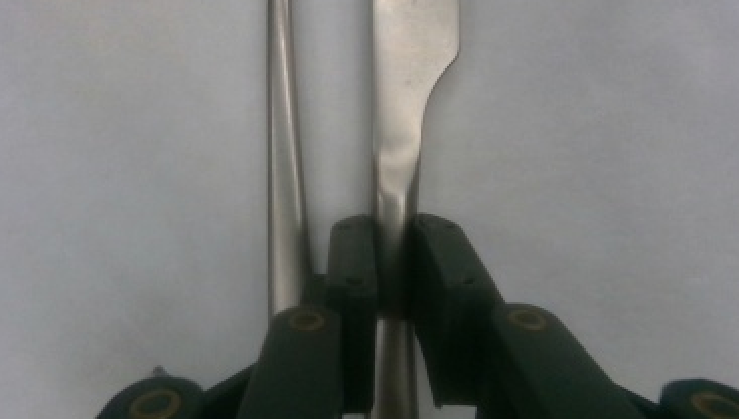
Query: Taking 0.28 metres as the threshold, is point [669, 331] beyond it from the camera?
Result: No.
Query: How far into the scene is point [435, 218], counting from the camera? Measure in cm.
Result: Maybe 9.4 centimetres.
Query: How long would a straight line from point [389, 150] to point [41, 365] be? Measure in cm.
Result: The distance is about 10.7 centimetres.
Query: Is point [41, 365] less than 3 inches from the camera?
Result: No.
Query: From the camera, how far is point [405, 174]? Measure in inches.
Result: Somewhere near 3.6 inches.
